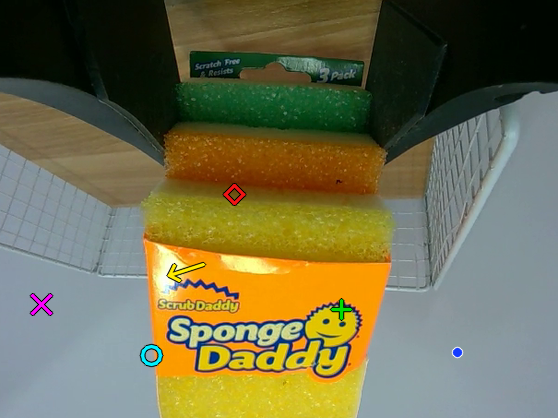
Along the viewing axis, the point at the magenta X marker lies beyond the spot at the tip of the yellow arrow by 31 cm.
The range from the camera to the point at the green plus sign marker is 10 cm.
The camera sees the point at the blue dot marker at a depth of 27 cm.
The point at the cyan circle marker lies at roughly 34 cm from the camera.
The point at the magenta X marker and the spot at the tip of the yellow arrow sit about 41 cm from each other.
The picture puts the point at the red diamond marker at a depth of 10 cm.
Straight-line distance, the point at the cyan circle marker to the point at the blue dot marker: 27 cm.
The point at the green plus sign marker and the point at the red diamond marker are 4 cm apart.
